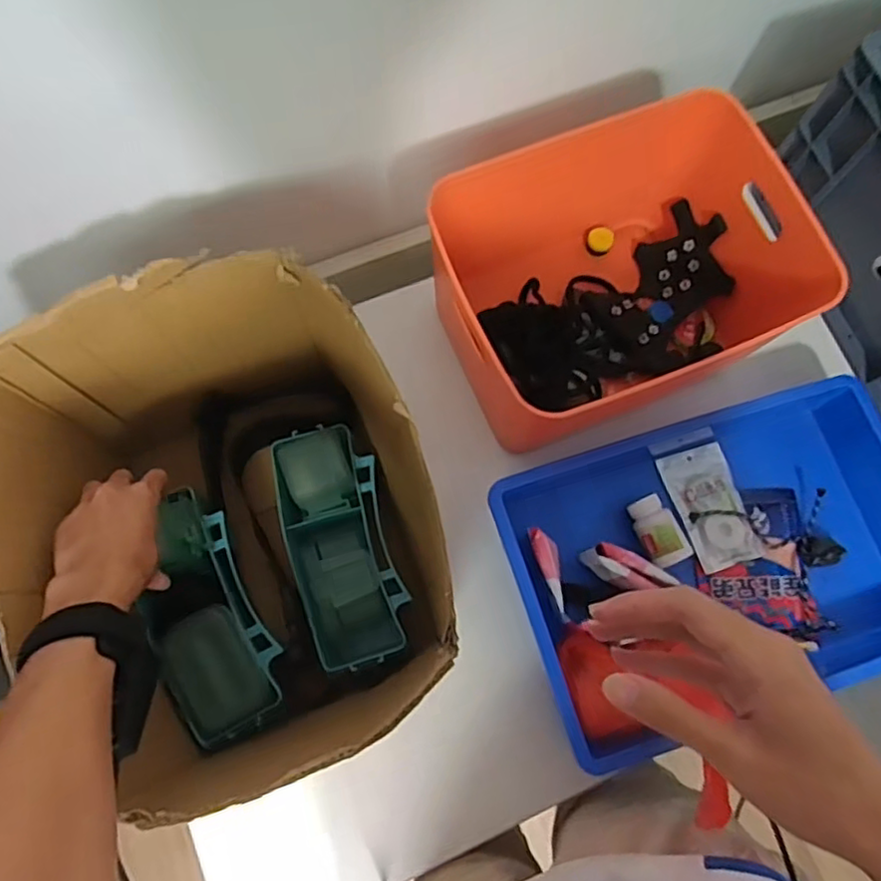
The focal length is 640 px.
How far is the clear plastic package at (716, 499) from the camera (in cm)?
72.5
